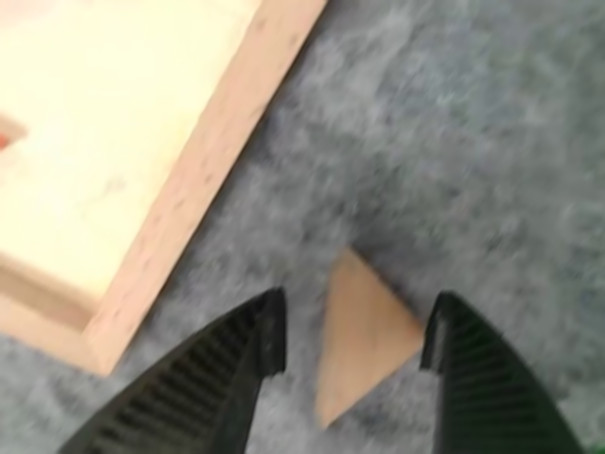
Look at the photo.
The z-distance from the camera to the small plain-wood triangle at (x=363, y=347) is 13.0 cm.
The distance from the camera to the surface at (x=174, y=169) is 11.2 cm.
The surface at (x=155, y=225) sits 11.5 cm from the camera.
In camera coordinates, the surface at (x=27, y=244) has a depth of 12.4 cm.
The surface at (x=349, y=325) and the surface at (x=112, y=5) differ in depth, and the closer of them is the surface at (x=112, y=5).
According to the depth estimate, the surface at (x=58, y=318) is 12.5 cm from the camera.
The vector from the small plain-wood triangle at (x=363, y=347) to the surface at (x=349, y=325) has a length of 0.6 cm.
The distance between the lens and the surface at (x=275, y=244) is 12.7 cm.
